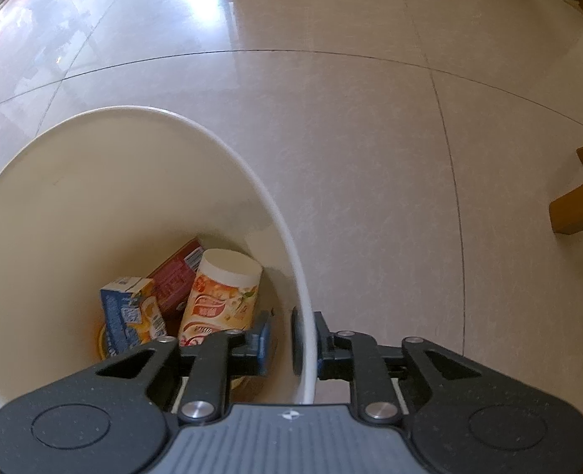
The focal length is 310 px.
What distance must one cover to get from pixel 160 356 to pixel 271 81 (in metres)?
0.46

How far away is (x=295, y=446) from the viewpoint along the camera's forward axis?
0.154 feet

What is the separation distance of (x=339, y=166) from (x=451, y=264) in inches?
7.86

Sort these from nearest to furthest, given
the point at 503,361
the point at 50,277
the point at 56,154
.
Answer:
1. the point at 56,154
2. the point at 50,277
3. the point at 503,361

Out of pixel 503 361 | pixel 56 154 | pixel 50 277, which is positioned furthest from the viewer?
pixel 503 361

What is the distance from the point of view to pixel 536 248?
38.0 centimetres

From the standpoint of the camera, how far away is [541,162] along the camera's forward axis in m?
0.42

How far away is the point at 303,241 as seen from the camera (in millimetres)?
380

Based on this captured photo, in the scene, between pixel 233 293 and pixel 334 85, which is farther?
pixel 334 85

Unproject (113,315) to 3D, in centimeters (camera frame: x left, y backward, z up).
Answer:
(15.8, -23.5, -6.7)

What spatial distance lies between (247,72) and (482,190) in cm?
40.7

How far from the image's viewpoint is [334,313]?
1.179ft

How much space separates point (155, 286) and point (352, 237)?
0.776 ft

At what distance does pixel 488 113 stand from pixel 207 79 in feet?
1.59

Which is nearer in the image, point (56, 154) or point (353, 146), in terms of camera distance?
point (56, 154)

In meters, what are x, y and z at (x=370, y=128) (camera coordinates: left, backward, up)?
(-0.113, -0.421, 0.158)

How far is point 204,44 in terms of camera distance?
46.5 cm

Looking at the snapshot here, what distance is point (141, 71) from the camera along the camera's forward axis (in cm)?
45.4

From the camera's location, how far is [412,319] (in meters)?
0.36

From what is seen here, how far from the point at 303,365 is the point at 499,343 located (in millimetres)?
402

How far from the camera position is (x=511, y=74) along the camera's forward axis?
0.47 meters

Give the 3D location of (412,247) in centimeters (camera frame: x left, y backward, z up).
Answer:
(-15.6, -37.9, -1.2)

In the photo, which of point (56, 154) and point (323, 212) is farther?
point (323, 212)
